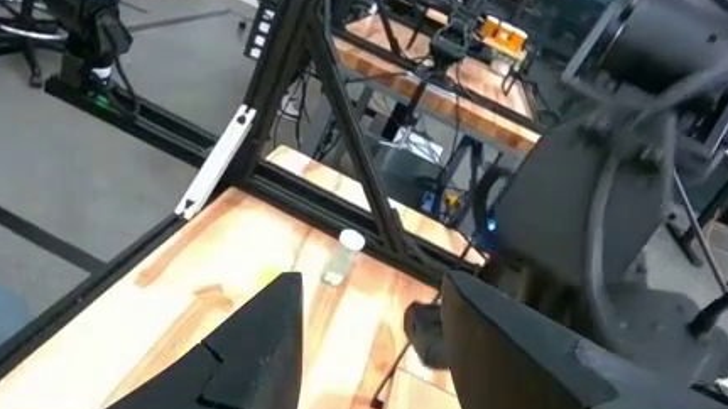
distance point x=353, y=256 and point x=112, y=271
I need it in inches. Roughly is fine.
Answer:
10 inches
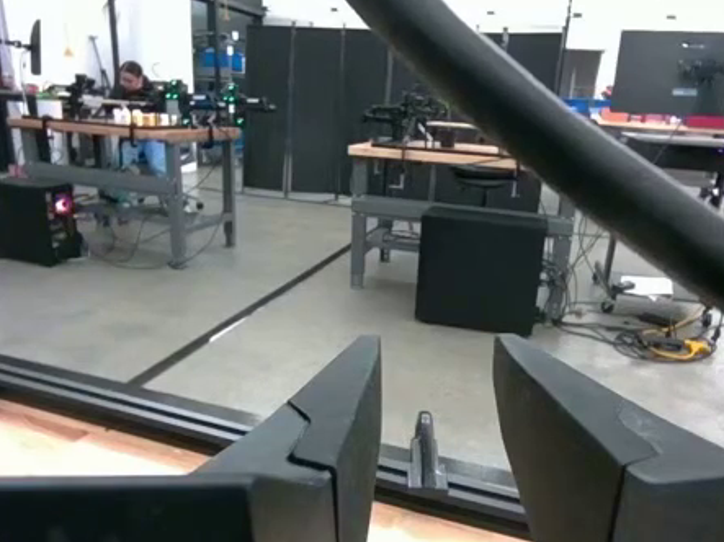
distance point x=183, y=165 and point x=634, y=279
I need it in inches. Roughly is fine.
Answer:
114 inches
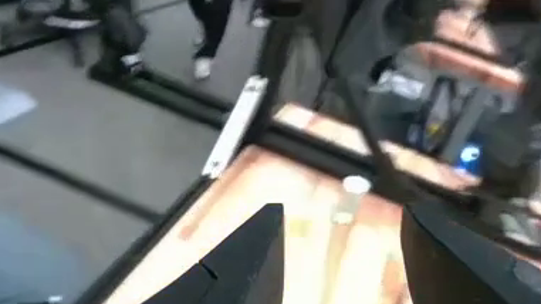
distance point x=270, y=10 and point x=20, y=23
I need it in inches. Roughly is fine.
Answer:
112 inches
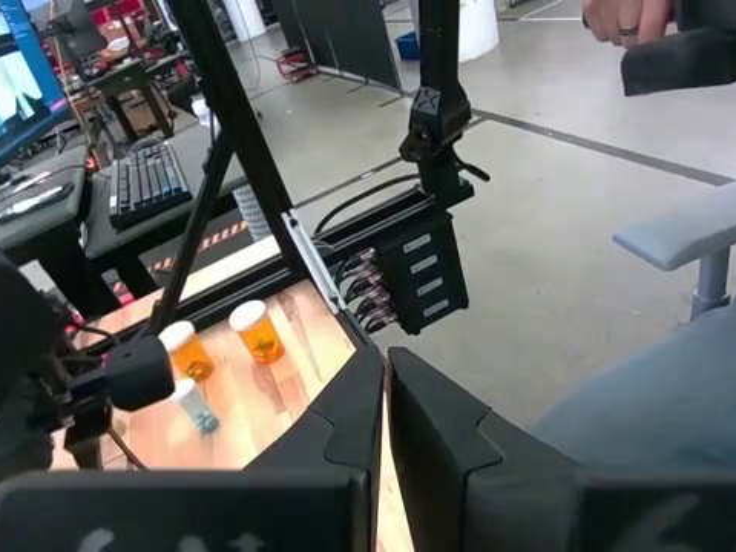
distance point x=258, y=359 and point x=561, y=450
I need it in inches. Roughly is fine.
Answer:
15 inches
